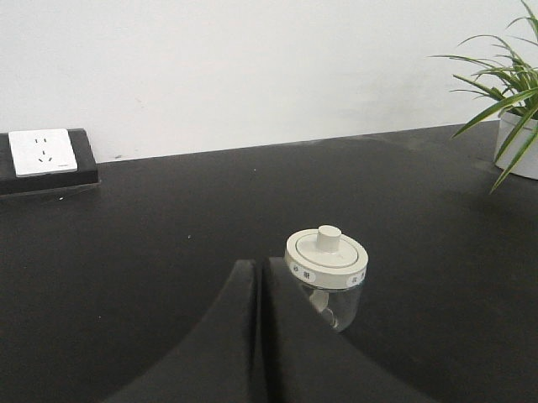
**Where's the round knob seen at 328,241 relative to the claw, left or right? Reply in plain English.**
Right for the round knob seen at 328,241.

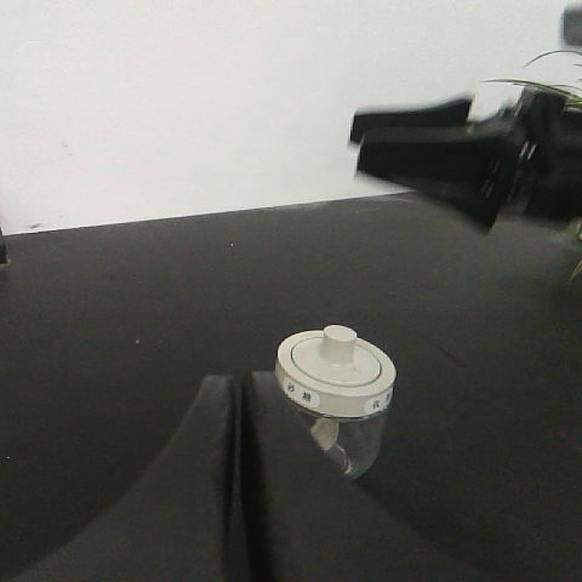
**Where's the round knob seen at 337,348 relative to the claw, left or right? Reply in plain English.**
Right for the round knob seen at 337,348.

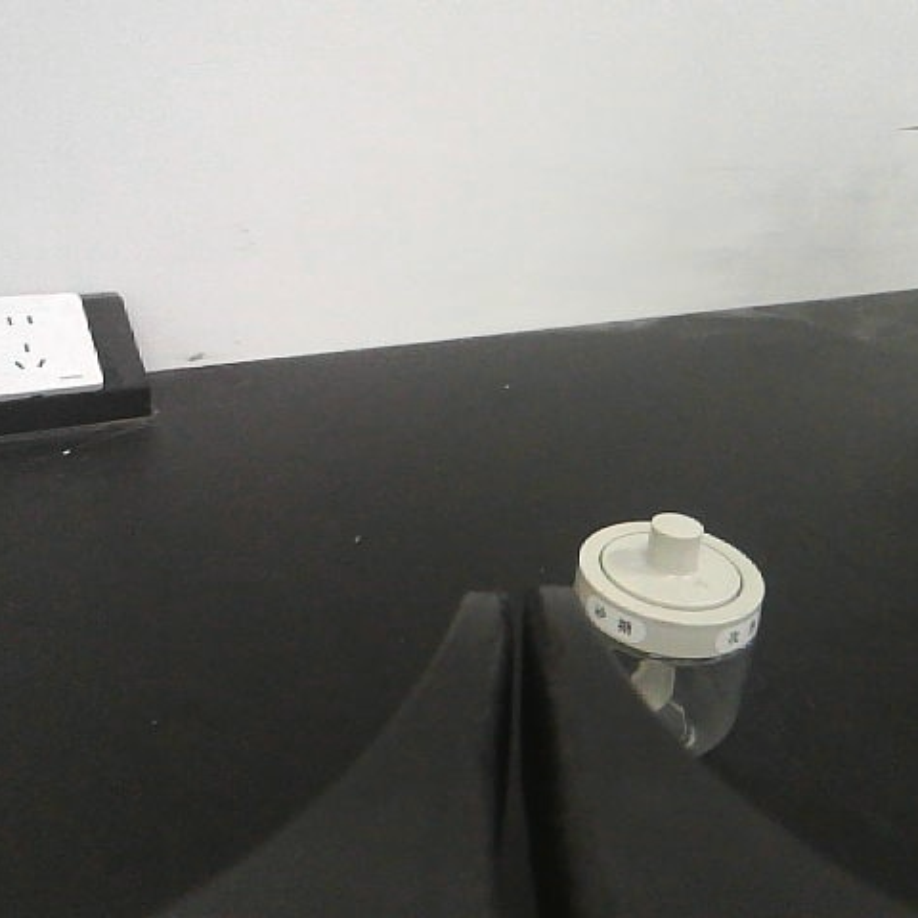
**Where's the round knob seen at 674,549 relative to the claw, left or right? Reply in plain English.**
Right for the round knob seen at 674,549.

